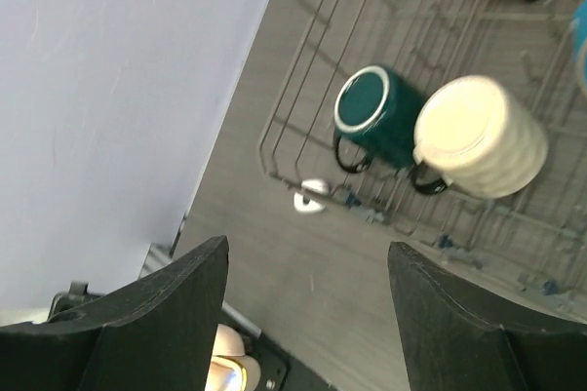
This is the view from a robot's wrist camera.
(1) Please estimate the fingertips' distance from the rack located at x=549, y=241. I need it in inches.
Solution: 12.4 in
